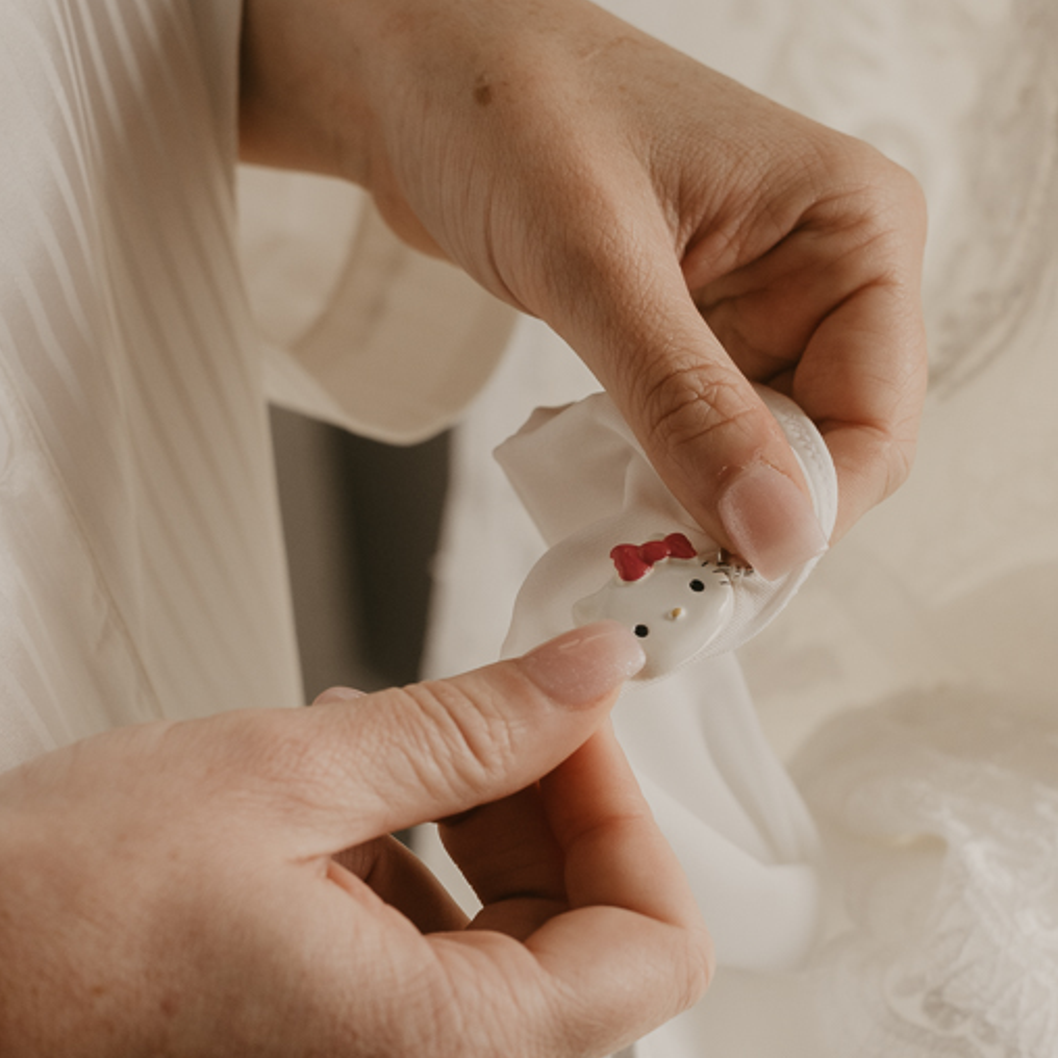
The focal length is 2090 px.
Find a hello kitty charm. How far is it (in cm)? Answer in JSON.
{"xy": [669, 598], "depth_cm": 34.4}
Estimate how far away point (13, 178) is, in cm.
36.8
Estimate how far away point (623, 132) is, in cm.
37.9
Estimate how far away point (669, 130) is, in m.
0.38
